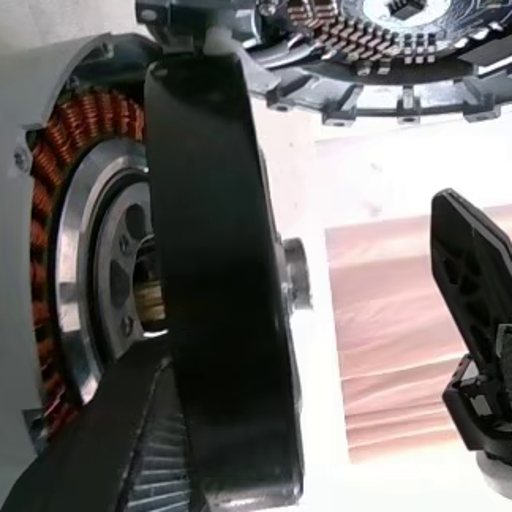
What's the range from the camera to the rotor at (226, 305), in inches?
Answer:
3.1 in.
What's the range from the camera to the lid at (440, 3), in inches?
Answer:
4.2 in.
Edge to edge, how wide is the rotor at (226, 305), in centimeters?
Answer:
1.5 cm.
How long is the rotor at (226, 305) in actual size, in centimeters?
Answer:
6.5 cm.
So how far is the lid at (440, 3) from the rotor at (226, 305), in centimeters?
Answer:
6.8 cm.
